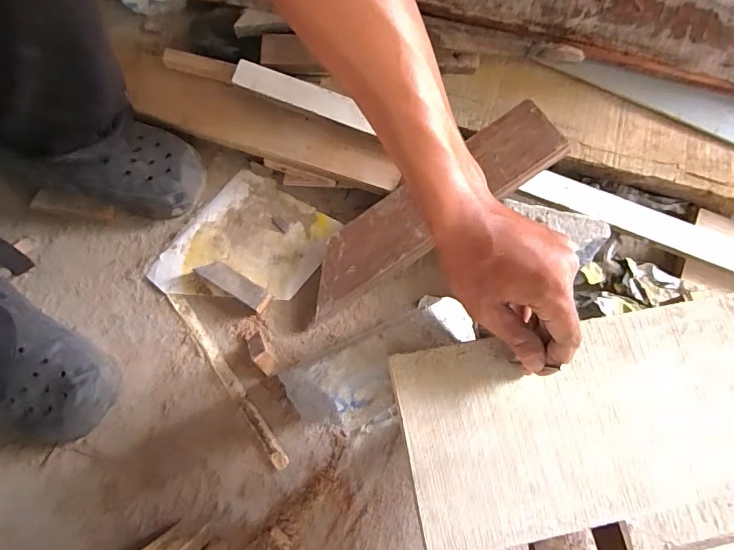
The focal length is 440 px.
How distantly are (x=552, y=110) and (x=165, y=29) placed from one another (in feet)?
1.961

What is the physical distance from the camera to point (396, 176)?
1.869 feet

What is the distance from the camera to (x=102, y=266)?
0.574m

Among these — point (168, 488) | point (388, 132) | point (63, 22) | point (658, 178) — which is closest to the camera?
point (388, 132)

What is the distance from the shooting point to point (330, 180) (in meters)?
0.583

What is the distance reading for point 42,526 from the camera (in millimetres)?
487

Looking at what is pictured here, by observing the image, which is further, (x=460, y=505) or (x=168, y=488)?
(x=168, y=488)

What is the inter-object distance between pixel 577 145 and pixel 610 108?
83mm

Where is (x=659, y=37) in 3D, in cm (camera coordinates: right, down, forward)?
(38.1, -31.0, 58.8)

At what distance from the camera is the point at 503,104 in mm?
597

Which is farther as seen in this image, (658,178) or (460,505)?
(658,178)

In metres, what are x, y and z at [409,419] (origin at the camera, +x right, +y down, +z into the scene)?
(0.031, 0.106, 0.325)

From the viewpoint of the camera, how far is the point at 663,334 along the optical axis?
0.367m

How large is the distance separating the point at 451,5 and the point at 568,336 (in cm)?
50.0

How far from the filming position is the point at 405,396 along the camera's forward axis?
33.2cm

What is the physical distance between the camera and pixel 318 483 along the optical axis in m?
0.512

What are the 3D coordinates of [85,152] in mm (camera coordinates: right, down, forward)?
(-314, -137, 477)

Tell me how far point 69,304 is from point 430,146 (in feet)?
1.727

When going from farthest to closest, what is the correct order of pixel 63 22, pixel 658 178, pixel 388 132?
pixel 658 178 → pixel 63 22 → pixel 388 132

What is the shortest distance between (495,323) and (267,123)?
43.6cm

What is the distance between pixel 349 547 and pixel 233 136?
52.5 centimetres

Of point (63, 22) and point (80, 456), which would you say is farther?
point (80, 456)

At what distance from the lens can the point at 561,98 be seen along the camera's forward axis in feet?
1.997
